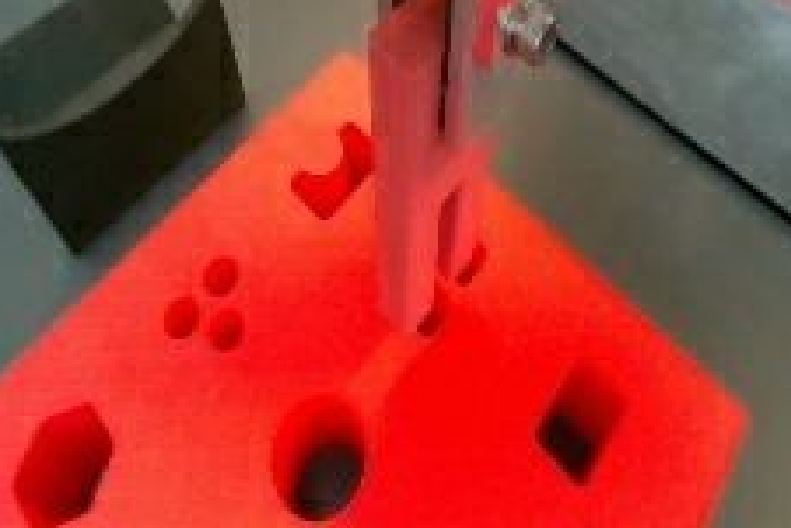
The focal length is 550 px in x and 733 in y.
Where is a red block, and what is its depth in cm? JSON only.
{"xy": [547, 459], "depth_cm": 20.4}
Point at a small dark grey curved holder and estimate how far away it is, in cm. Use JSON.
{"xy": [103, 110], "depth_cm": 27.5}
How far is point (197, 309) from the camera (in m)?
0.23
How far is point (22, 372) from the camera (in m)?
0.22
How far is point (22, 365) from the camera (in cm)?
21.9
